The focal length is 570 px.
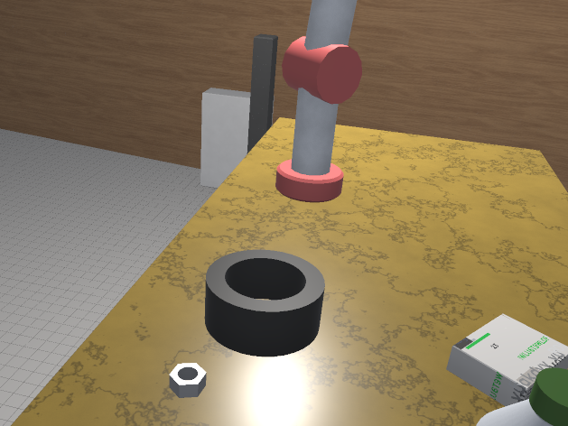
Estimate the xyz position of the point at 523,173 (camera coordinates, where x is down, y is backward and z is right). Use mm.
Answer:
(-68, -1020, 420)

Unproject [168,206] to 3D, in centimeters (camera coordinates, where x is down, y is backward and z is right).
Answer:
(-3.4, -286.3, -58.6)

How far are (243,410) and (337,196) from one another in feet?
1.493

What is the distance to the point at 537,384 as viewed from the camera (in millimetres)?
273

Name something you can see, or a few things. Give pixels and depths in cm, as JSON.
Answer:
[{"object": "box", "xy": [506, 358], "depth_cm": 48.3}, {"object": "nut", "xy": [190, 375], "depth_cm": 46.0}]

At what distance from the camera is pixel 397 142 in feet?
3.735

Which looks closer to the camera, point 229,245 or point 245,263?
point 245,263

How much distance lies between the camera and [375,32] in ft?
9.140

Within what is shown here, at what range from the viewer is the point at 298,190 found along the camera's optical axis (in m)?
0.817

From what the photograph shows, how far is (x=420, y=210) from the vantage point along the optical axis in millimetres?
830

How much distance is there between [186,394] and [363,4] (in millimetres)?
2617

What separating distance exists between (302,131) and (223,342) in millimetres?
388

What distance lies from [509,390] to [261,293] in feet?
0.803

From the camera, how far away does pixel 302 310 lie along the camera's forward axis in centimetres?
49.2

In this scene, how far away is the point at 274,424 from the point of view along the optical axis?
1.398ft

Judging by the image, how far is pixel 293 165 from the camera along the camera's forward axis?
83.6 centimetres
